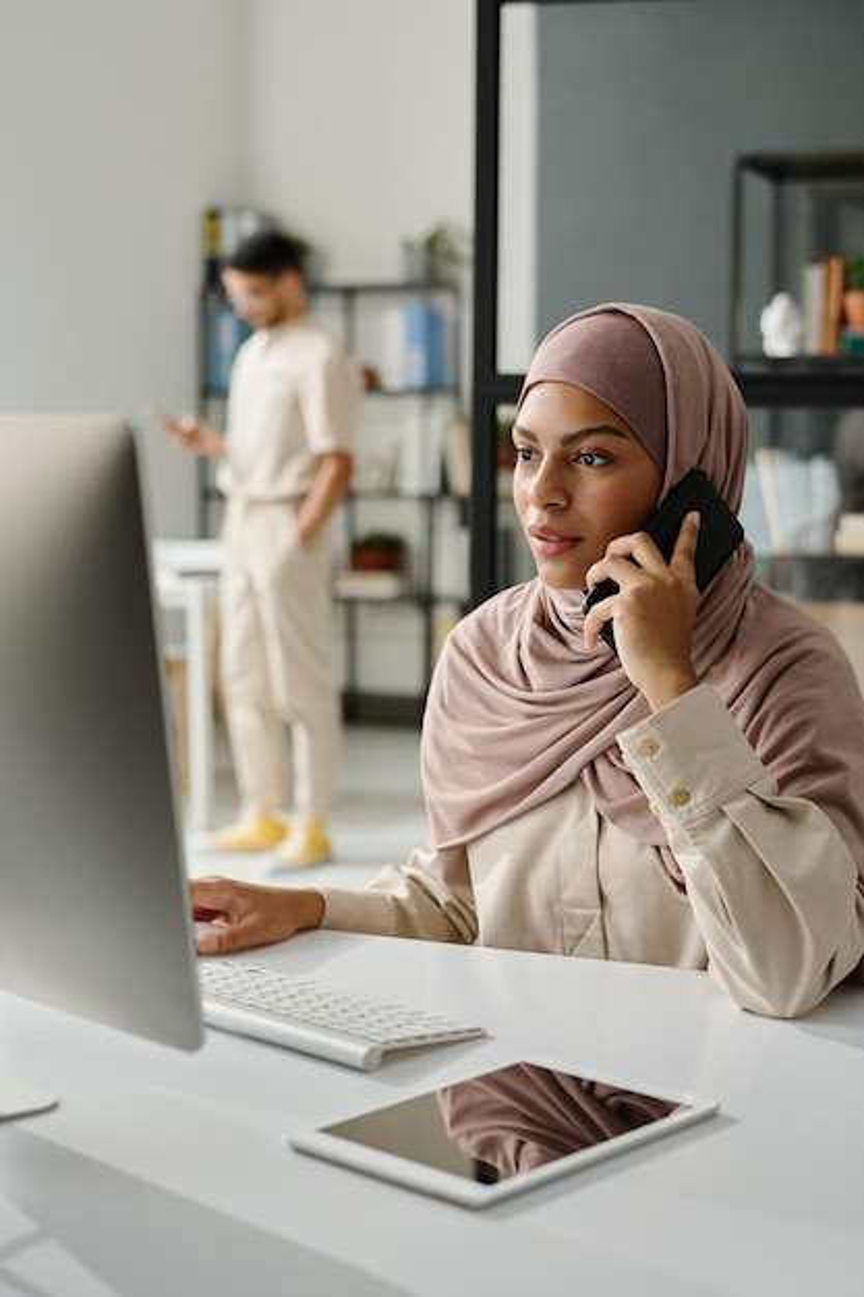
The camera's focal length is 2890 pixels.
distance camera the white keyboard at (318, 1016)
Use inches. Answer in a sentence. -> From the viewpoint of this photo, the white keyboard at (318, 1016) is 81.9 inches away.
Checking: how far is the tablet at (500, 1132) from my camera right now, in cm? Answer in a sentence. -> Looking through the camera, the tablet at (500, 1132) is about 189.5 centimeters away.
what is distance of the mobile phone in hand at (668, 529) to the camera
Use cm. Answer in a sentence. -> The mobile phone in hand at (668, 529) sits 239.1 centimeters from the camera.
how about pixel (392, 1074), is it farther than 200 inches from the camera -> No
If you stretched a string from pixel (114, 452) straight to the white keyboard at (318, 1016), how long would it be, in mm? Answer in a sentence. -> The distance from pixel (114, 452) to the white keyboard at (318, 1016) is 535 millimeters.
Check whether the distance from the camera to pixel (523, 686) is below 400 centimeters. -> Yes
